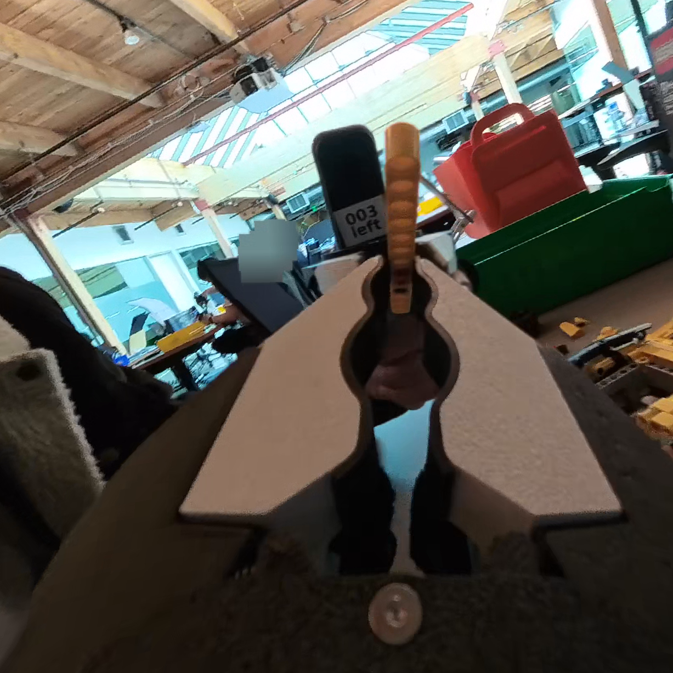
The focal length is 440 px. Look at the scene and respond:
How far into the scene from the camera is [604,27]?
4.108m

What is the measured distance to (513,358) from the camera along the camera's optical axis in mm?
88

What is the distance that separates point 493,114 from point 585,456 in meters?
1.164

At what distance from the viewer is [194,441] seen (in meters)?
0.081

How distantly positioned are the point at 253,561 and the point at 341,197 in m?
0.280

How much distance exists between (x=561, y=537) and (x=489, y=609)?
1.7 centimetres

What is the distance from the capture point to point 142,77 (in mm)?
5112

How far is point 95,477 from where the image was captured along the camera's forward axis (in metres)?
0.357

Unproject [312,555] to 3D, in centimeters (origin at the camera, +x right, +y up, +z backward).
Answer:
(-0.3, -3.5, -7.5)

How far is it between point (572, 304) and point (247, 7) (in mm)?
5345

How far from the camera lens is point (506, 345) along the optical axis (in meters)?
0.092

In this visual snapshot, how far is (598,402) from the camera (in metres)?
0.076

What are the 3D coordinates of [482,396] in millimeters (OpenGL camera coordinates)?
(28, -11, -81)

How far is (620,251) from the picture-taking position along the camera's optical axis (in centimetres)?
51.5

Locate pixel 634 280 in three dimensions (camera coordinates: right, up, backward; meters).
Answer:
(0.383, 0.073, -0.510)

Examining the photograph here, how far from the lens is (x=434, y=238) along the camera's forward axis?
0.673ft
